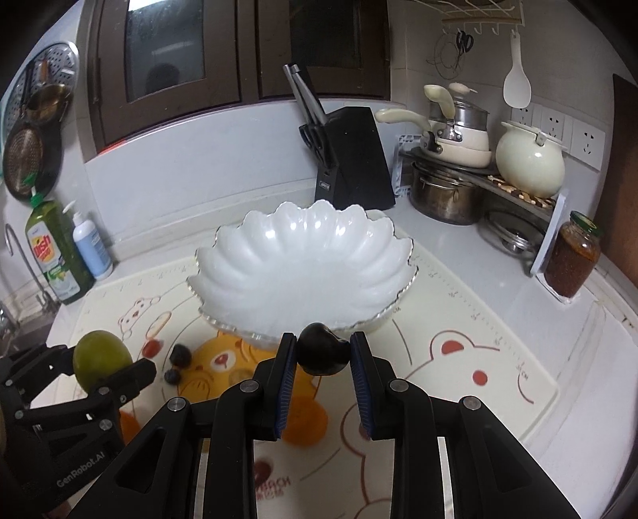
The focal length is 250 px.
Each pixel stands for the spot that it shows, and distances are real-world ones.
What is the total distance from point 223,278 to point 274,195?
0.269 metres

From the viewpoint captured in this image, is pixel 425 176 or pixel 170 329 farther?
pixel 425 176

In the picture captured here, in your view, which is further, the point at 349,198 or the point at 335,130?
the point at 349,198

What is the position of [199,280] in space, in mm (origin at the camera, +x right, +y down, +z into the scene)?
(-153, 7, 279)

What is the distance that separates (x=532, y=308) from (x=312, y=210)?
411mm

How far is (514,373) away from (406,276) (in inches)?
7.41

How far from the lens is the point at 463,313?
0.295 metres

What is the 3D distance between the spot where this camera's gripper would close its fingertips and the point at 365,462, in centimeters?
13.8

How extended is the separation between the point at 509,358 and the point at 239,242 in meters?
0.421

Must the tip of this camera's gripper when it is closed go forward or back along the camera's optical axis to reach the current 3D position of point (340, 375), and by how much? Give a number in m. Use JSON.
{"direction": "forward", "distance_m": 0.112}

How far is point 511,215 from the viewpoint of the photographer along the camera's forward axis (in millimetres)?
439

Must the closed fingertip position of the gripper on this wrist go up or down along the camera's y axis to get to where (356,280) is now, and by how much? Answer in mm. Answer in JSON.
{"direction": "up", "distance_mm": 29}

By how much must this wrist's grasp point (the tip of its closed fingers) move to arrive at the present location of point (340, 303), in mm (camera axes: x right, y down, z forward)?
(22, 0, 184)

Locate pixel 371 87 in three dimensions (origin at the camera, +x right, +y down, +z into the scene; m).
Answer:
(0.132, -0.503, 0.512)

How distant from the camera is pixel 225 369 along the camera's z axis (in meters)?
0.246

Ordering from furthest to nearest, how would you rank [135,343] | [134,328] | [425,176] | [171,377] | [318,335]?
1. [425,176]
2. [134,328]
3. [135,343]
4. [171,377]
5. [318,335]

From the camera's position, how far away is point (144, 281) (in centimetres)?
37.2

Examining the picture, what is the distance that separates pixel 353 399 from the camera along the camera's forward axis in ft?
0.717

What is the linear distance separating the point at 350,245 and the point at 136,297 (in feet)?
1.255

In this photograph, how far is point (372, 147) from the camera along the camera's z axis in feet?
1.406

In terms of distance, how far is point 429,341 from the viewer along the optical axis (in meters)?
0.266

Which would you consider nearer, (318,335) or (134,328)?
(318,335)

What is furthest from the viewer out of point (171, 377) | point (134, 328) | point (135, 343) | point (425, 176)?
point (425, 176)

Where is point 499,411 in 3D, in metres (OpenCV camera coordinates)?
(0.189, 0.146, 0.180)

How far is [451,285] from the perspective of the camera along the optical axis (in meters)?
0.339

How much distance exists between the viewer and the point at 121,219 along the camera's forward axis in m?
0.400

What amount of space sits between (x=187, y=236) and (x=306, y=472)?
0.499 meters
